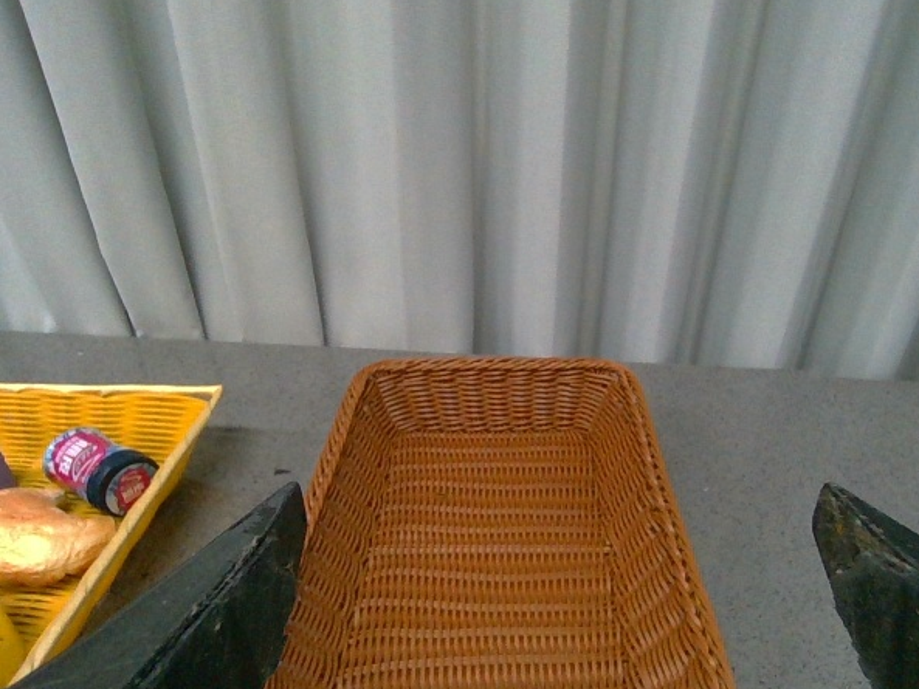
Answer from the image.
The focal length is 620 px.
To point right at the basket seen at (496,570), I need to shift 0.3 inches left and 10.3 inches down.
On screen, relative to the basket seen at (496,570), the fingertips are higher.
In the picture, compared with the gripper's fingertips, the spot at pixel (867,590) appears lower.
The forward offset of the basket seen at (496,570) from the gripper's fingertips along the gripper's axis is 8.4 inches.
